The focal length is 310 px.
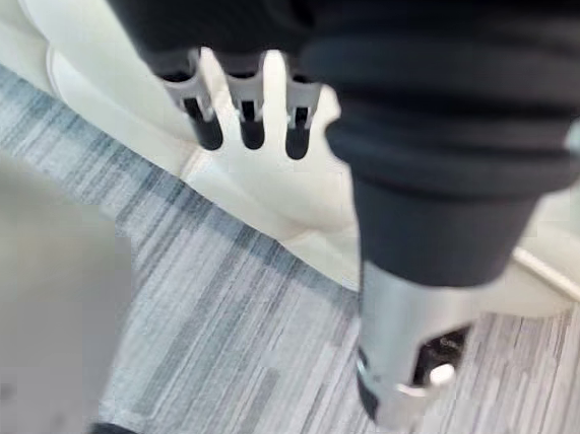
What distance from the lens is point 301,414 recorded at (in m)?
0.555

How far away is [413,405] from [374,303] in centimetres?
3.9

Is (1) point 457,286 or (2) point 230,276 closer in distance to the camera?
(1) point 457,286

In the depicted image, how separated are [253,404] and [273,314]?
0.155 m

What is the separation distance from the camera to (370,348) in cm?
9.0

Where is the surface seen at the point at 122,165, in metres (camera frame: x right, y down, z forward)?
(-0.276, -0.084, 0.506)

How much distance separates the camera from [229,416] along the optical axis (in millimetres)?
507

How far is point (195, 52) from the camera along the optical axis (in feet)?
0.384

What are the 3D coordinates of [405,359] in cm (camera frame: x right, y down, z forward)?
(3.2, 4.0, 8.5)

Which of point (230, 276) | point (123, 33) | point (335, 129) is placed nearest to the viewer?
point (335, 129)

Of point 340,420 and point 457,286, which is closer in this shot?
point 457,286

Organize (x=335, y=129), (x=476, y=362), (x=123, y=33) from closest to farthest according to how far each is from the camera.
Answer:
(x=335, y=129) → (x=123, y=33) → (x=476, y=362)

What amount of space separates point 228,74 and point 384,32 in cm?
9.5

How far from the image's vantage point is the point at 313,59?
0.065 meters

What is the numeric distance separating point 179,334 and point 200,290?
77 millimetres

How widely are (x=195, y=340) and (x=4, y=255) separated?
383 millimetres

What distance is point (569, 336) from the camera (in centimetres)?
92.2

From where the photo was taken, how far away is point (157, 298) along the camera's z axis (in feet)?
1.612

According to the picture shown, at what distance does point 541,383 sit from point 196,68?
117.1cm

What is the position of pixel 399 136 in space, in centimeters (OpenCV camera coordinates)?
(2.1, -1.5, 6.0)

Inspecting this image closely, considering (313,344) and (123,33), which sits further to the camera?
(313,344)

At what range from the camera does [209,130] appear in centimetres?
17.2

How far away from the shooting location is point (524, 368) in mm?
834
